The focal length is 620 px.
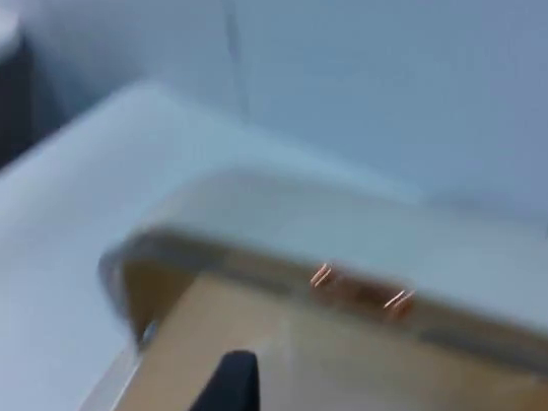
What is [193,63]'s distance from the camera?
2.479 ft

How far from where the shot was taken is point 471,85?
1.761ft

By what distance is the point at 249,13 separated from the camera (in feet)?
2.127

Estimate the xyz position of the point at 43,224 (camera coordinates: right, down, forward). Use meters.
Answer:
(-0.291, 0.025, 0.790)

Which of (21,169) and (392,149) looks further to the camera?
(21,169)

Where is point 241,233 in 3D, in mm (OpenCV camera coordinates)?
(-39, 34, 733)

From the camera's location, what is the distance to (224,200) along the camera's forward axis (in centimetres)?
78.7

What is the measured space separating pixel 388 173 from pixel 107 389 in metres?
0.358

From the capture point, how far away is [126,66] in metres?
0.848

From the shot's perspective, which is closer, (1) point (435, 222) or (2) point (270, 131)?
(1) point (435, 222)

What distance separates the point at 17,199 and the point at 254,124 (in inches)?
13.41

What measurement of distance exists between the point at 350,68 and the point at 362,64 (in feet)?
0.052

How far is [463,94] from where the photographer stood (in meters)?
0.547

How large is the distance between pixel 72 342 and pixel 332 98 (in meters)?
0.367

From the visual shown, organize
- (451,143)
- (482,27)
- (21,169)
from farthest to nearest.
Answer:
(21,169), (451,143), (482,27)

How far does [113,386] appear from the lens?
23.23 inches

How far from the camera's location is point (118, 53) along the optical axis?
0.840 metres
